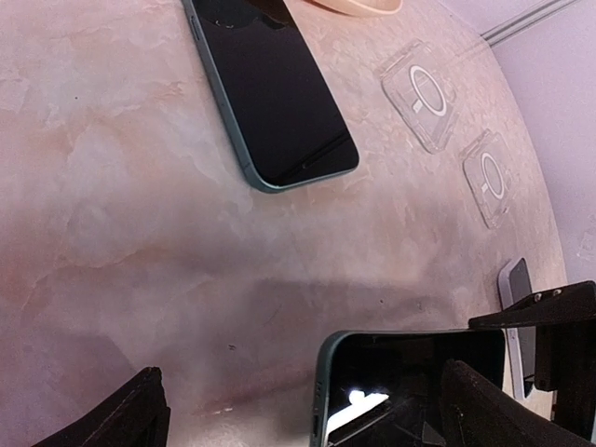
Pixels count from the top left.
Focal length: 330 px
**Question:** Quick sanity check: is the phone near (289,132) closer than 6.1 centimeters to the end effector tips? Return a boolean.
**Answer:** False

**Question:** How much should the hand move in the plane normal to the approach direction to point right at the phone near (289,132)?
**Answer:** 0.6 centimeters to the left, 5.9 centimeters up

